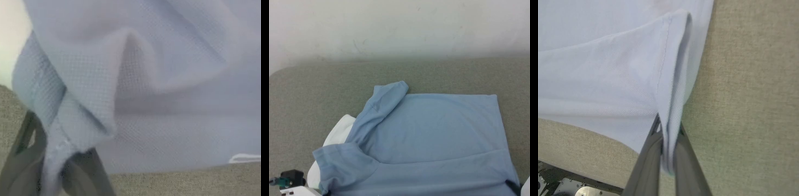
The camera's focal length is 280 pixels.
**Out of point <187, 188> and point <211, 1>, which one is the farther away?
(A) point <211, 1>
(B) point <187, 188>**
(B)

**How long would a straight line from point <145, 190> to point <187, 188> be?
(A) 0.025 m
(B) 0.070 m
(C) 0.042 m**
(A)

**Camera distance of point <248, 55>?
(A) 0.469 m
(B) 0.165 m
(C) 0.331 m
(D) 0.234 m**
(B)

**How far back from the lens is point <197, 28>?
(A) 0.915 m
(B) 0.149 m
(C) 0.272 m
(D) 0.499 m**
(B)

**I want to know how far point <159, 12> is from the camera.
(A) 0.092 m
(B) 0.142 m**
(B)

